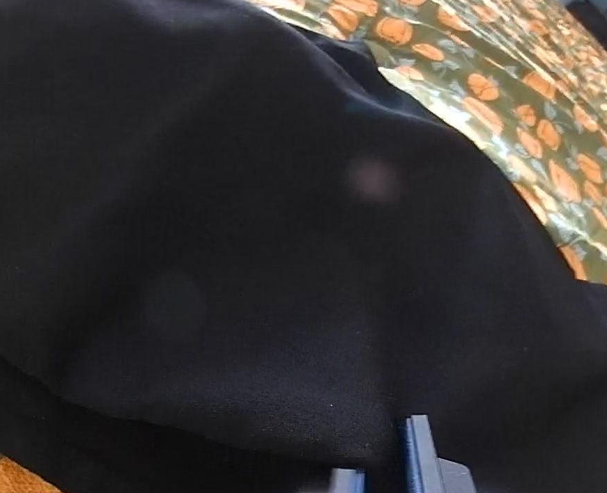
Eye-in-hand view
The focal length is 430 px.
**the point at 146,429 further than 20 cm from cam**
No.

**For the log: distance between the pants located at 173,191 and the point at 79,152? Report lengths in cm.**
3.7

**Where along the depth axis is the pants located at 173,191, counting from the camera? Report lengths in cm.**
13.2

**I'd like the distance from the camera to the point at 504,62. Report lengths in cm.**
41.3

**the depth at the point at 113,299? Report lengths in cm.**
11.8

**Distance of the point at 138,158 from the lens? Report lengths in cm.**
12.9

